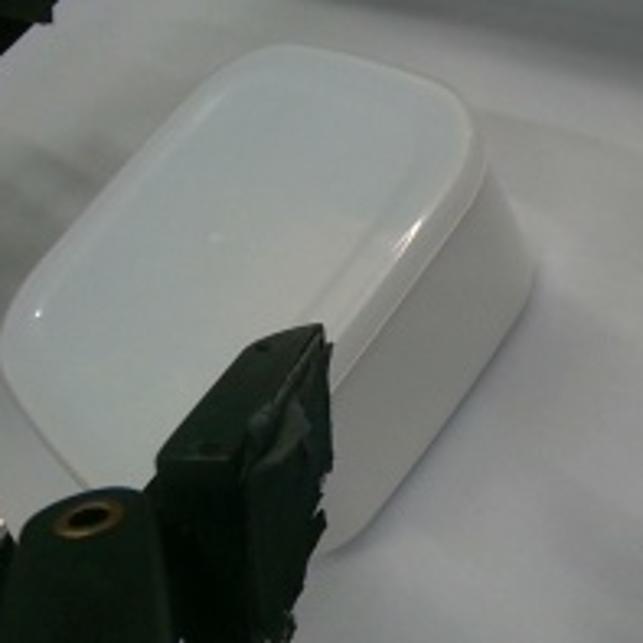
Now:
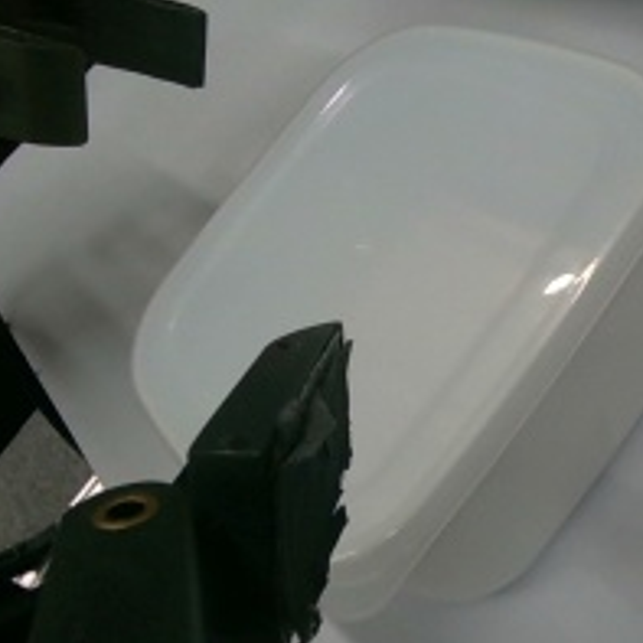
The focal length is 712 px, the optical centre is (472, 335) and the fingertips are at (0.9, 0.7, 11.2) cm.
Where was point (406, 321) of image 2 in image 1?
[247, 300]
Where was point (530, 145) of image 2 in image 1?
[360, 145]
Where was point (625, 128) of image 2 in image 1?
[437, 131]
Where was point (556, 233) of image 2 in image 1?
[376, 220]
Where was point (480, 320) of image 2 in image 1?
[307, 296]
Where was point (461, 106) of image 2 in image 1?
[308, 113]
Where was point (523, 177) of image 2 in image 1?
[353, 173]
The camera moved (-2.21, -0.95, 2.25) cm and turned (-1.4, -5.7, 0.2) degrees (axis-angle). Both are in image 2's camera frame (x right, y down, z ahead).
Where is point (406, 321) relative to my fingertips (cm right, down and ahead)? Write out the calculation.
In image 1: (247, 300)
Lens distortion: small
With the camera's turn undone = (247, 300) rotated by (1.4, 5.7, -0.2) degrees = (322, 284)
Shift in x = 322 - 406 = -84 px
Pixels from centre = 322 - 472 = -150 px
Depth = (focal length * move right - pixels from centre * move ahead) / shift = (712 * (-2.21) - (-150) * 2.25) / (-84) = (-1573.52 - (-337.5)) / (-84) = -1236.02 / (-84) = 14.7 cm
Right of the camera = (x - centre x) * depth / focal length = (406 - 472) * 14.7 / 712 = -1.4 cm
Down from the camera = (y - centre y) * depth / focal length = (321 - 335) * 14.7 / 712 = -0.3 cm
Offset = (right, down, depth) - fingertips = (-1.4, -0.3, 14.7) - (0.9, 0.7, 11.2) = (-2.3, -1.0, 3.5) cm
Between the fingers? no
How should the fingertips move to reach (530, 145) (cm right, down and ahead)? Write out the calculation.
In image 1: (360, 145)
Lens distortion: small
With the camera's turn undone = (360, 145) rotated by (1.4, 5.7, -0.2) degrees = (431, 129)
Shift in x = 431 - 530 = -99 px
Pixels from centre = 431 - 472 = -41 px
Depth = (focal length * move right - pixels from centre * move ahead) / shift = (712 * (-2.21) - (-41) * 2.25) / (-99) = (-1573.52 - (-92.25)) / (-99) = -1481.27 / (-99) = 15.0 cm
Right of the camera = (x - centre x) * depth / focal length = (530 - 472) * 15.0 / 712 = 1.2 cm
Down from the camera = (y - centre y) * depth / focal length = (145 - 335) * 15.0 / 712 = -4.0 cm
Offset = (right, down, depth) - fingertips = (1.2, -4.0, 15.0) - (0.9, 0.7, 11.2) = (0.3, -4.7, 3.8) cm
Between the fingers? no
